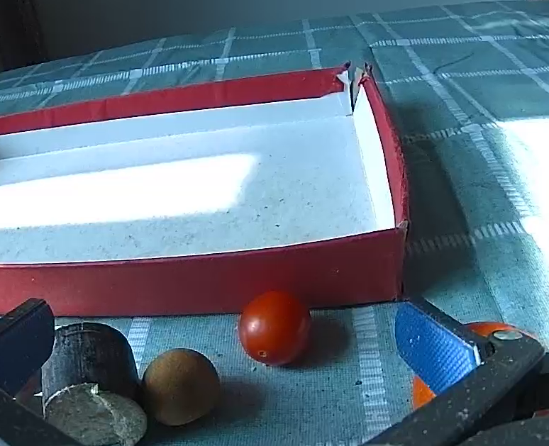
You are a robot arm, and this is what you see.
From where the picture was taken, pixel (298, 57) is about 0.488 m away.
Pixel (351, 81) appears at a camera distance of 0.350 m.
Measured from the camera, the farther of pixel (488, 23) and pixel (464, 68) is pixel (488, 23).
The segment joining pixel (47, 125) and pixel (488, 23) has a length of 0.475 m.
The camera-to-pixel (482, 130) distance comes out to 0.316 m.
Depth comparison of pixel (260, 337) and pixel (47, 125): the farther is pixel (47, 125).
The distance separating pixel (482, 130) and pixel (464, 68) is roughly 0.130 m.
